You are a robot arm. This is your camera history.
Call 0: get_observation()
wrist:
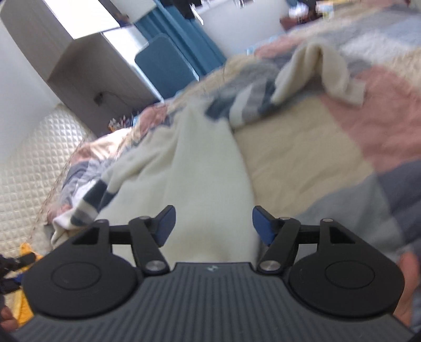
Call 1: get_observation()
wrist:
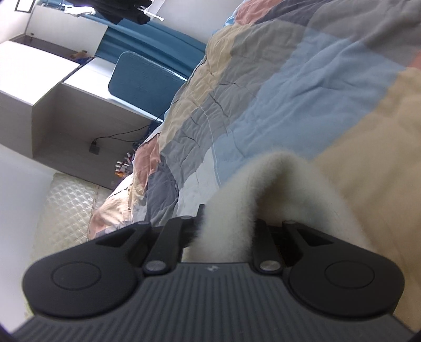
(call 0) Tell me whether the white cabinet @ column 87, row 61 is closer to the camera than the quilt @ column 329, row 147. no
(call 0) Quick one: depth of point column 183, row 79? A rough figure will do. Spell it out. one thousand four hundred forty-nine millimetres
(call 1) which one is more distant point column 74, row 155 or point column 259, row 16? point column 74, row 155
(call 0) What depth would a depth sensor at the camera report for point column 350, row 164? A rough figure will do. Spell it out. one hundred ninety-five millimetres
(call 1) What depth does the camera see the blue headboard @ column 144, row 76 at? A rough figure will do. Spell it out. one thousand one hundred sixty-four millimetres
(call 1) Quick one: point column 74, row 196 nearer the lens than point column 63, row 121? yes
